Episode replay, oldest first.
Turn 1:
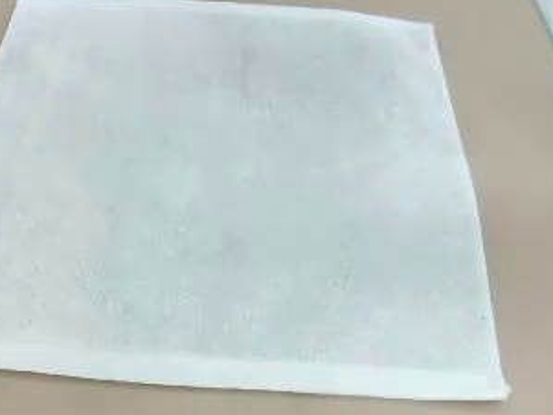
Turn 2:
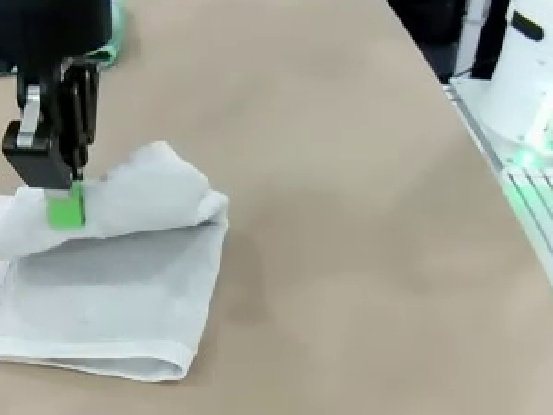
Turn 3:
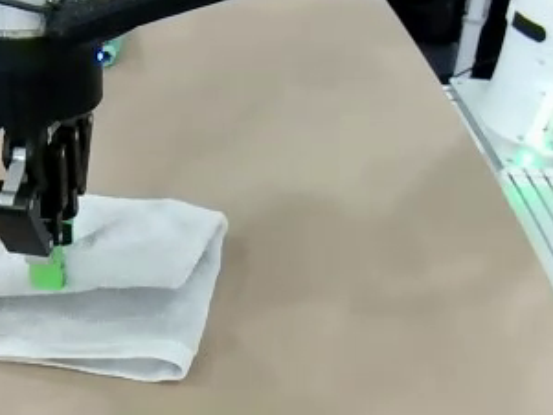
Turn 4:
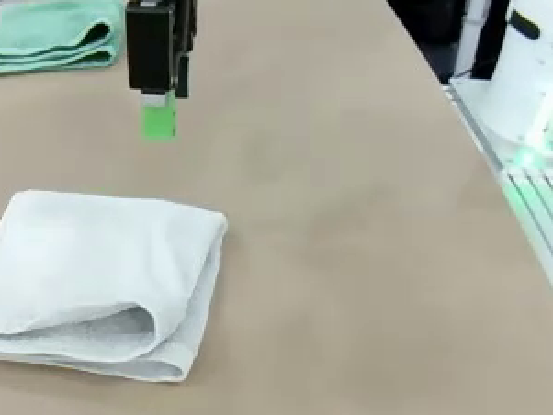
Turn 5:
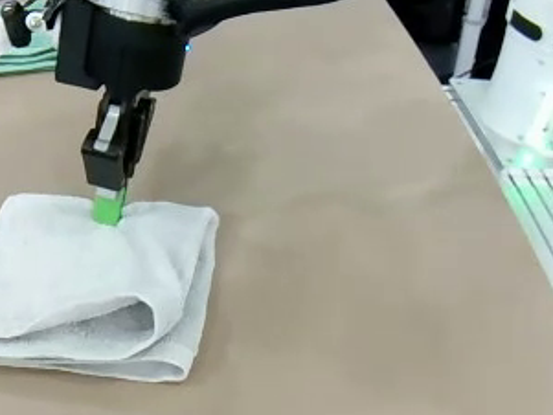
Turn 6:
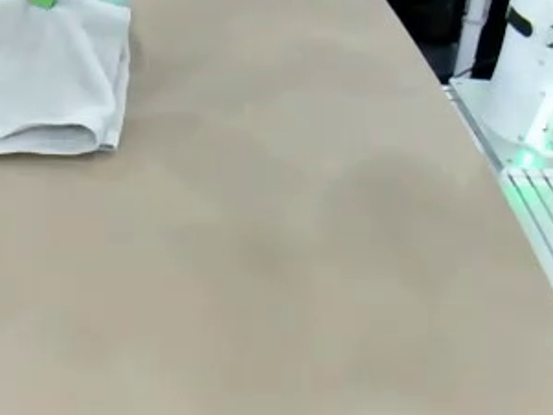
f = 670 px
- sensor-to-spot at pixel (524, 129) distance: 36.1 in
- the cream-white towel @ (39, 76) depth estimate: 24.4 in
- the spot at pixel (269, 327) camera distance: 18.7 in
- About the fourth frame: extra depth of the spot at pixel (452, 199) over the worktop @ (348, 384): 6.7 in
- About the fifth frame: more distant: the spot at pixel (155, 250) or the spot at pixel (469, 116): the spot at pixel (469, 116)
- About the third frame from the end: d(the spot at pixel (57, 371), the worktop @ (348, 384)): 7.9 in
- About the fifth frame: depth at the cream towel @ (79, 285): 19.3 in
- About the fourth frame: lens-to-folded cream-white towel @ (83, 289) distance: 19.3 in
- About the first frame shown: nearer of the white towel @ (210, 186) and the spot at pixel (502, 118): the white towel @ (210, 186)
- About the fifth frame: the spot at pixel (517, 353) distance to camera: 18.7 in
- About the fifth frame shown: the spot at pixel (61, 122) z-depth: 26.4 in
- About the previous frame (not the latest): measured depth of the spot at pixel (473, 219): 23.4 in
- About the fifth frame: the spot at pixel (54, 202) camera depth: 22.2 in
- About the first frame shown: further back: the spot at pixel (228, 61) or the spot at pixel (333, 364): the spot at pixel (228, 61)
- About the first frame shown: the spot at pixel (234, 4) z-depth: 21.8 in
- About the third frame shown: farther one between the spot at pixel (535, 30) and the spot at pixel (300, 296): the spot at pixel (535, 30)
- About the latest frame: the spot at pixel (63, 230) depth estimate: 21.3 in
